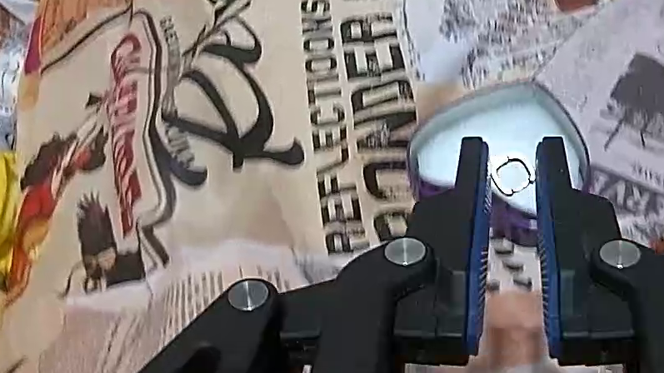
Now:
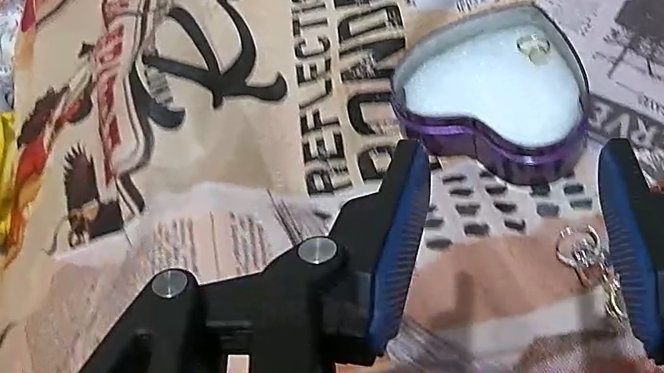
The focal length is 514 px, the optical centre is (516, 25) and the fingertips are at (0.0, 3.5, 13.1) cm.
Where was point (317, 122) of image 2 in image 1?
[334, 187]
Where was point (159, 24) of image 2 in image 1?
[176, 84]
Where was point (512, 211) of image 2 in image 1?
[520, 270]
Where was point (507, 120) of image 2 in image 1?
[513, 188]
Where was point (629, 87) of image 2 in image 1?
[624, 158]
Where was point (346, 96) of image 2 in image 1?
[362, 163]
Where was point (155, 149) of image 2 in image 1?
[177, 205]
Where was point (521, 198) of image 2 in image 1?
[527, 259]
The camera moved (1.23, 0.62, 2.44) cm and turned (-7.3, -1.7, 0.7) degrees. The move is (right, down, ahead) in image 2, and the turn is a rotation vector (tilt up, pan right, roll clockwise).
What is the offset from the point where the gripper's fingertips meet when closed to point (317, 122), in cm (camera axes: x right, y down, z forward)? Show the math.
Match in image 1: (334, 187)
Lens distortion: large, but it has little effect on this depth
With the camera's turn undone = (334, 187) rotated by (7.3, 1.7, -0.7) degrees = (358, 118)
Disparity in x = 358 - 317 = 41 px
Pixels from centre = 358 - 516 = -158 px
Depth = (focal length * move right - pixels from centre * move ahead) / disparity = (514 * 1.23 - (-158) * 2.44) / 41 = (632.22 - (-385.52)) / 41 = 1017.74 / 41 = 24.8 cm
Right of the camera: about -10.4 cm
Down from the camera: about 5.0 cm
Offset = (right, down, depth) - fingertips = (-10.4, 5.0, 24.8) - (0.0, 3.5, 13.1) = (-10.4, 1.5, 11.7) cm
Between the fingers? no
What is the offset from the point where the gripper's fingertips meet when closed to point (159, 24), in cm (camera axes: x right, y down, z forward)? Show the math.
Match in image 1: (176, 84)
Lens distortion: too large to triangulate
Estimated depth: about 26.7 cm
Right of the camera: about -22.5 cm
Down from the camera: about -0.1 cm
Offset = (right, down, depth) - fingertips = (-22.5, -0.1, 26.7) - (0.0, 3.5, 13.1) = (-22.5, -3.6, 13.6) cm
Between the fingers? no
